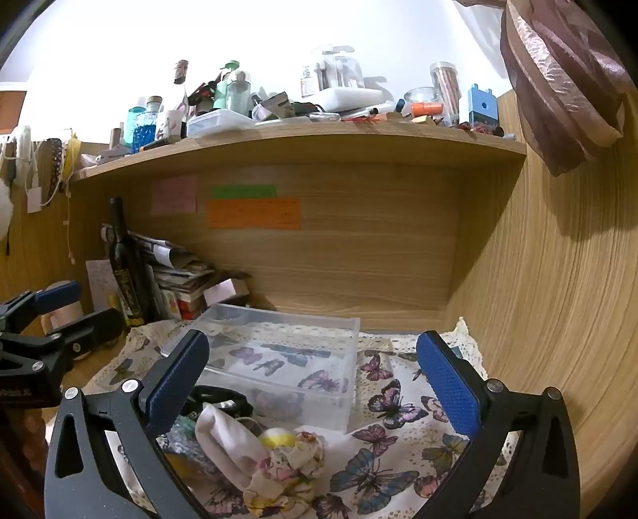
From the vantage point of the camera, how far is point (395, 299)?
48.6 centimetres

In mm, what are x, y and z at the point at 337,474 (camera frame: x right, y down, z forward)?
(26, 219, 187)

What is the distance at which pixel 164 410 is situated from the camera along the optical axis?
6.2cm

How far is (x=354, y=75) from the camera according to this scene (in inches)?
13.66

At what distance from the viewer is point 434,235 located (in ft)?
1.43

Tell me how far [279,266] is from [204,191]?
0.23m

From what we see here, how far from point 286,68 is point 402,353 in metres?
0.60

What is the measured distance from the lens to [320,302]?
1.681 feet

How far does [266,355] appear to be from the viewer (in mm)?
393

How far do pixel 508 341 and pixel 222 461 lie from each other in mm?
349

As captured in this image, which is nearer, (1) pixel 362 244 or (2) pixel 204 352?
(2) pixel 204 352

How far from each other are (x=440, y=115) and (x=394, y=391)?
36.8 centimetres

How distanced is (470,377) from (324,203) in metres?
0.42

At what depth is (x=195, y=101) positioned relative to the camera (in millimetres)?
354

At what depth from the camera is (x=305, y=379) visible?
1.113 ft

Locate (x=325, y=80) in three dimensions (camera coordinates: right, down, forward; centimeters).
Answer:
(2.3, -33.0, 35.0)

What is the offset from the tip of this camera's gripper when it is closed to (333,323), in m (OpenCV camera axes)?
(0.031, 0.056, 0.247)

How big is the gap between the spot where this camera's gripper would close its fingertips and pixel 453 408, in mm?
81

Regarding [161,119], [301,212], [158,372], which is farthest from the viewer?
[301,212]

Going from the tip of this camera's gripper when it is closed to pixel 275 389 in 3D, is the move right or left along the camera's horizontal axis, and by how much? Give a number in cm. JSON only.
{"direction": "left", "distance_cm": 4.3}

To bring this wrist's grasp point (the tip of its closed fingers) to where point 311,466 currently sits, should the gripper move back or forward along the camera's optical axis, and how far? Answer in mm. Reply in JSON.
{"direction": "forward", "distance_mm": 32}

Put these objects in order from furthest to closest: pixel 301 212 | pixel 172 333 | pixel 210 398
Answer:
pixel 301 212, pixel 172 333, pixel 210 398

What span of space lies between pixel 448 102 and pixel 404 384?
1.451 feet

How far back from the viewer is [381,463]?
0.19 meters

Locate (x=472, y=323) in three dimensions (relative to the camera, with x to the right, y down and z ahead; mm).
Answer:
(264, 98, 337)

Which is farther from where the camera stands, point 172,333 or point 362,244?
point 362,244

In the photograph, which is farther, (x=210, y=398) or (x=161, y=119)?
(x=161, y=119)
